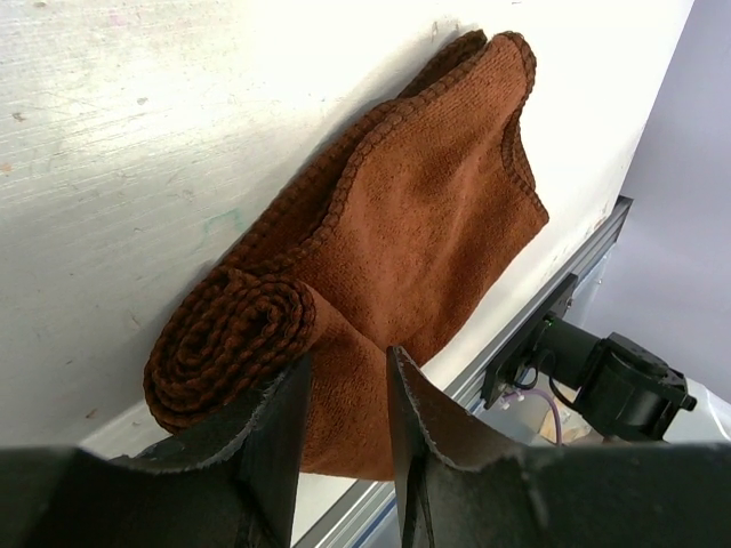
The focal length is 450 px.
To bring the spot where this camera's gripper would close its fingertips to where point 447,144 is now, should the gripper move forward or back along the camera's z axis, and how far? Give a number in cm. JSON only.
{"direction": "forward", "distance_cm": 2.2}

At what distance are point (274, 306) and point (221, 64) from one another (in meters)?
0.064

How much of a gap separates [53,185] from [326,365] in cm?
9.2

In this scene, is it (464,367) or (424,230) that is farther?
(464,367)

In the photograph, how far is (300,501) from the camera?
0.254 metres

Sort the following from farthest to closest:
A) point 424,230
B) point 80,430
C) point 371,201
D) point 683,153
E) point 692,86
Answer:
point 683,153 → point 692,86 → point 424,230 → point 371,201 → point 80,430

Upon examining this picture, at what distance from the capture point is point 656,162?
23.29 inches

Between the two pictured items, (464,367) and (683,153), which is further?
(683,153)

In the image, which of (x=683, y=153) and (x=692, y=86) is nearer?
(x=692, y=86)

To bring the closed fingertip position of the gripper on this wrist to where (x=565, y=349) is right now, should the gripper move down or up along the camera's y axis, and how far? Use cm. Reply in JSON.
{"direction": "down", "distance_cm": 5.0}

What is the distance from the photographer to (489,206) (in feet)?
0.735

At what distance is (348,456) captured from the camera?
0.585 feet

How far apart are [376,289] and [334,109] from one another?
0.070 metres

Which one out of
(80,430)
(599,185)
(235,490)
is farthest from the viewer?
(599,185)

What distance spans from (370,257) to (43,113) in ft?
0.352

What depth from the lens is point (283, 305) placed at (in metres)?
0.126

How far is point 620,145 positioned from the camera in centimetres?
46.7

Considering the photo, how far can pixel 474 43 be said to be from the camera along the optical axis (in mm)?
170

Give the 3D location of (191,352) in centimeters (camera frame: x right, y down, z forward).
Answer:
(-5.1, 2.1, 12.6)

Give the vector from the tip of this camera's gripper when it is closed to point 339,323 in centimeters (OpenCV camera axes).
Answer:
(-0.3, -0.9, 0.1)

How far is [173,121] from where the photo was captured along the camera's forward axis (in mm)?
107

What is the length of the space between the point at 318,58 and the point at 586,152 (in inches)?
12.79

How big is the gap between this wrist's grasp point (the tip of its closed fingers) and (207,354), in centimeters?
4.5

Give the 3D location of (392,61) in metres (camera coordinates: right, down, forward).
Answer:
(0.007, -0.076, 0.155)

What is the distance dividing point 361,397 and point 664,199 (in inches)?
24.38

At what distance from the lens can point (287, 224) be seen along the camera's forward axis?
5.63 inches

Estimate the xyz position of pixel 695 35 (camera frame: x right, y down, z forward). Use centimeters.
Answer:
(36.6, -27.5, 50.0)
